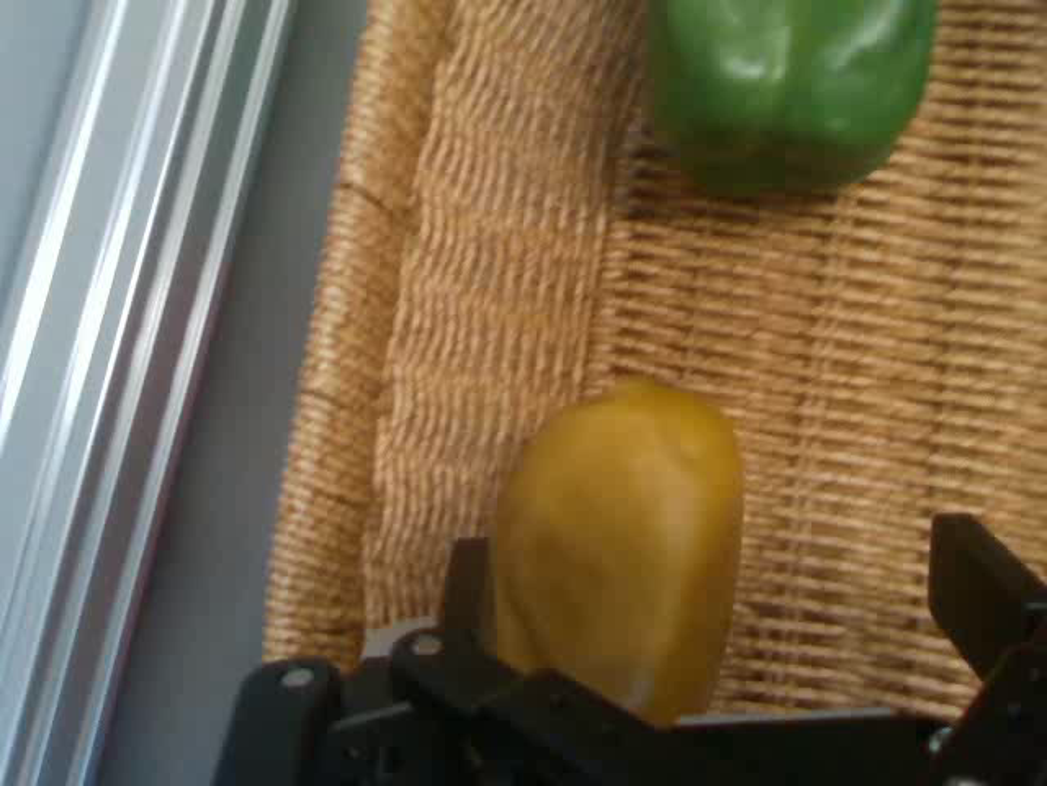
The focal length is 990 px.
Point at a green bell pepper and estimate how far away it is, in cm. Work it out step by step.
Pixel: (784, 82)
Edge pixels: (650, 97), (923, 97)
Apparent span = 923 - 650 = 273 px
Physical span ≈ 5.8 cm
Depth = focal length · physical span / apparent span = 990 · 5.8 / 273 = 21.0 cm
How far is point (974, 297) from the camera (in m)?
0.240
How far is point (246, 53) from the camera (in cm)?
46.9
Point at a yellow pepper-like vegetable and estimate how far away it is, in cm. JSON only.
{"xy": [624, 539], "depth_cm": 20.5}
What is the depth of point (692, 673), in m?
0.206
